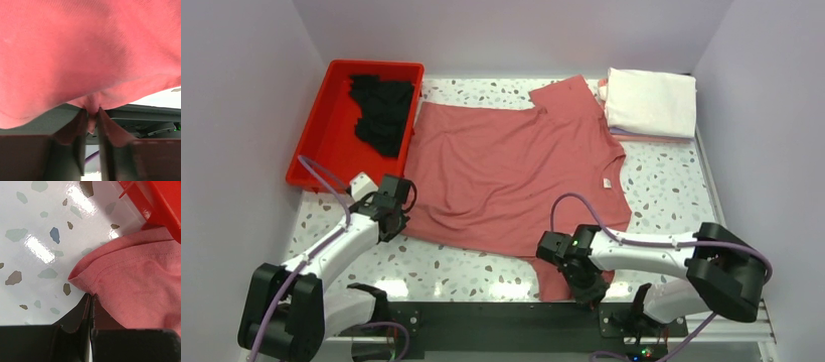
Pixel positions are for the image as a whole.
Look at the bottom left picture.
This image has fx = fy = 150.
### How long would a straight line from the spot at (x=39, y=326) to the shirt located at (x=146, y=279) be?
0.140 m

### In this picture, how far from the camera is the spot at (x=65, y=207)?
0.143 m

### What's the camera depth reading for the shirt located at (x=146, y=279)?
0.155 m

